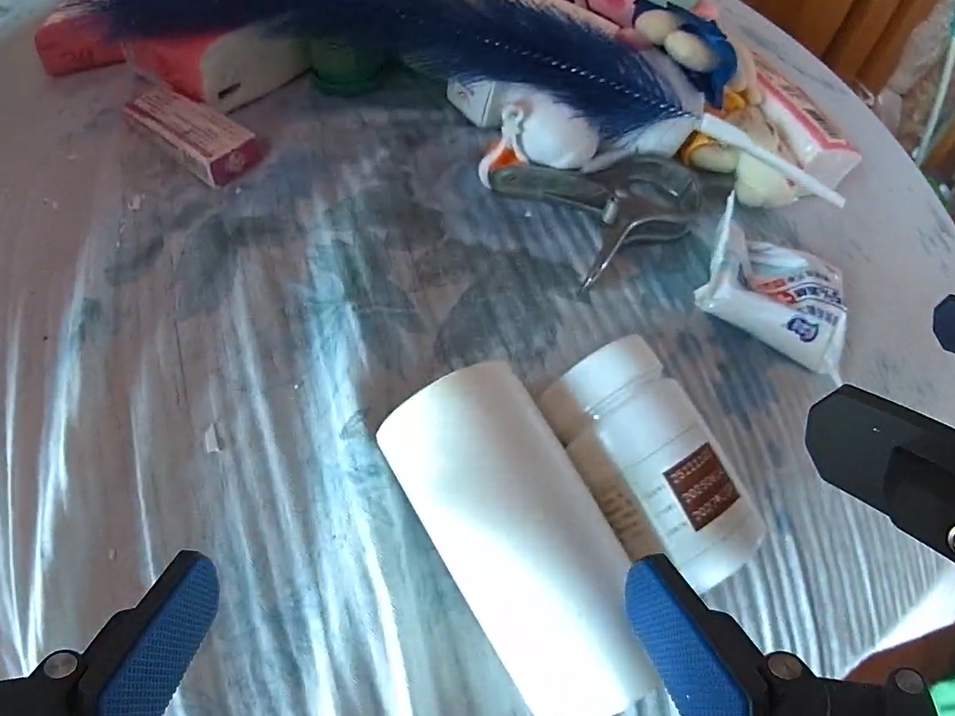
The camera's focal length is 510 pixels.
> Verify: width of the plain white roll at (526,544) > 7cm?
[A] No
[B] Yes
A
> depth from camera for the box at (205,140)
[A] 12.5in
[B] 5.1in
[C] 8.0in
C
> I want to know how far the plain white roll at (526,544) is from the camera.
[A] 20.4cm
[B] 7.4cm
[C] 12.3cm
C
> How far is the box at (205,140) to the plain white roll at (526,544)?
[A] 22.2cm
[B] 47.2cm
A
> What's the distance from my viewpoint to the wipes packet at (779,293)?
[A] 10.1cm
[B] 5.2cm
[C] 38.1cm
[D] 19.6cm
D
